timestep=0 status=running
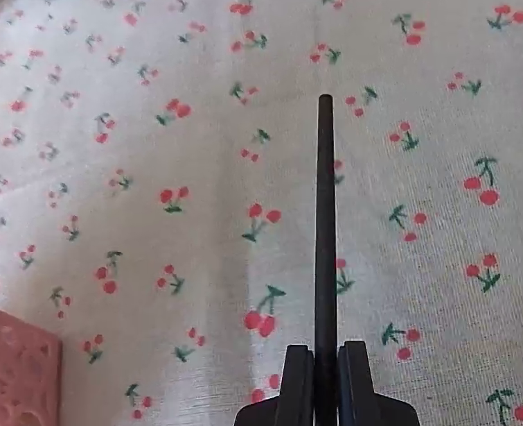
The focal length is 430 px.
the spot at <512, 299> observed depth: 5.6 inches.
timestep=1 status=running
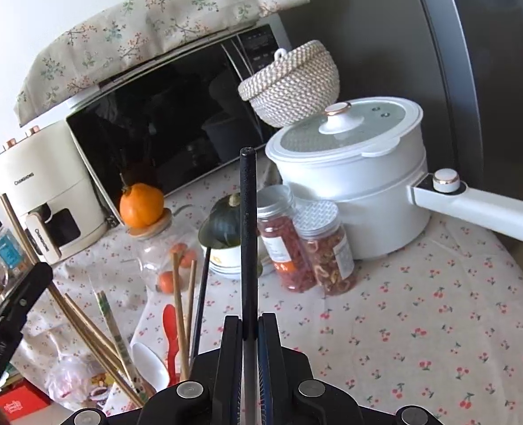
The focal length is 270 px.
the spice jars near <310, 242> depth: 15.9 inches.
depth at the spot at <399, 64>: 23.3 inches.
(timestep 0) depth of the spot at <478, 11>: 7.5 inches.
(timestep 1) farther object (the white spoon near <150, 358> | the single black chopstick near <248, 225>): The white spoon.
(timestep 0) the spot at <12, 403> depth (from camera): 6.8 inches.
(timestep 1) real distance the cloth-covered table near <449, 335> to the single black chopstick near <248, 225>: 12.5 inches.
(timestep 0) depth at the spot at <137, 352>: 7.4 inches.
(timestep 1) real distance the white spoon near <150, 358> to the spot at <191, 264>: 7.9 inches.
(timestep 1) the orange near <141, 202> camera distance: 20.5 inches.
